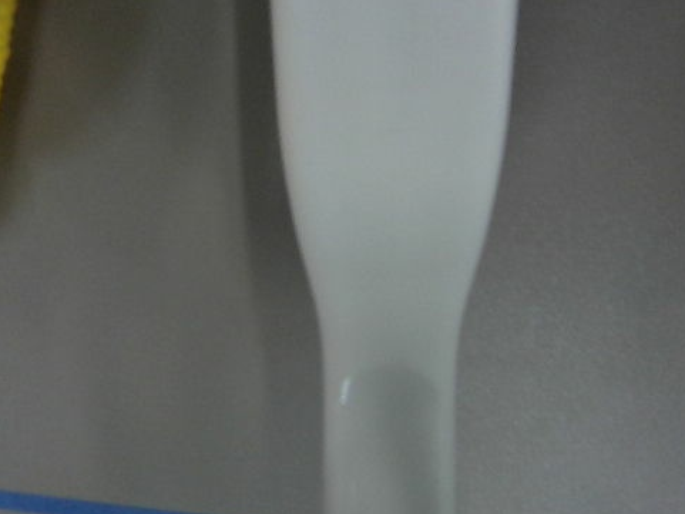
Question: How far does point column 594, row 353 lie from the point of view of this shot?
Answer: 8.2 inches

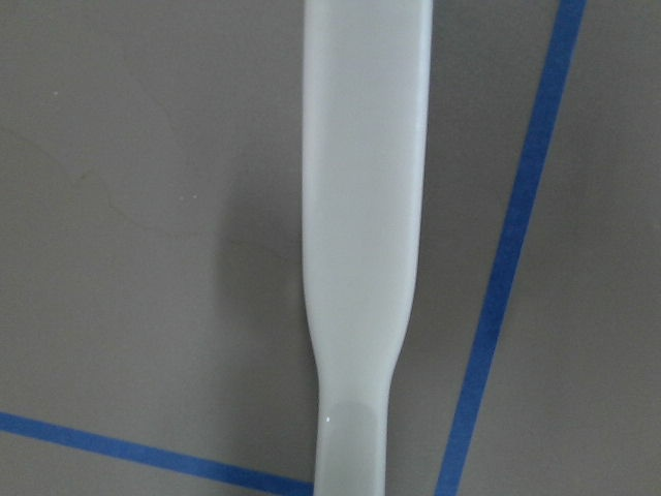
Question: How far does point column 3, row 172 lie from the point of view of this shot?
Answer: 8.5 inches

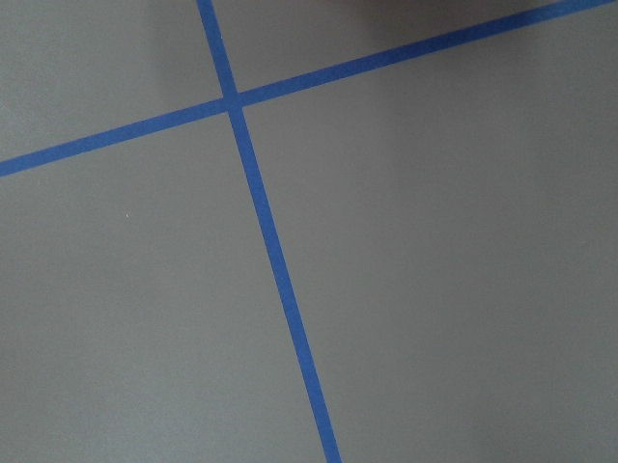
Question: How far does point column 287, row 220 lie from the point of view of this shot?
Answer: 12.1 inches

